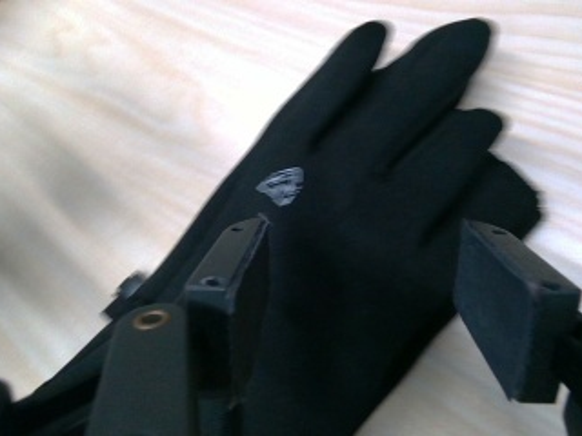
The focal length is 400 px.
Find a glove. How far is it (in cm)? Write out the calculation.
Location: (364, 173)
Edge pixels: (262, 138), (449, 300)
Span in pixels = sqrt((449 - 262)**2 + (300 - 138)**2) = 247 px
Real span ~ 9.8 cm
Depth = focal length * real span / span in pixels = 400 * 9.8 / 247 = 15.9 cm
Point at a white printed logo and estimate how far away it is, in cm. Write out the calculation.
Location: (279, 186)
Edge pixels: (270, 197), (299, 168)
Span in pixels = sqrt((299 - 270)**2 + (197 - 168)**2) = 41 px
Real span ~ 1.7 cm
Depth = focal length * real span / span in pixels = 400 * 1.7 / 41 = 16.6 cm
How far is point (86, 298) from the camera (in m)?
0.180
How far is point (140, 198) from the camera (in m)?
0.194
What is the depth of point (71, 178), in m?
0.211
